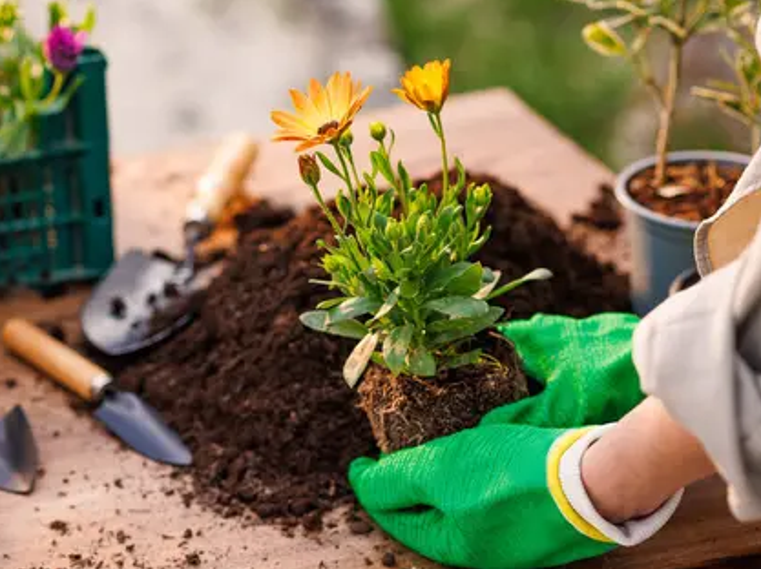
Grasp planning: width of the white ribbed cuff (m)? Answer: about 0.1 m
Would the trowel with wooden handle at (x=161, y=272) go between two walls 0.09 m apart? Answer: yep
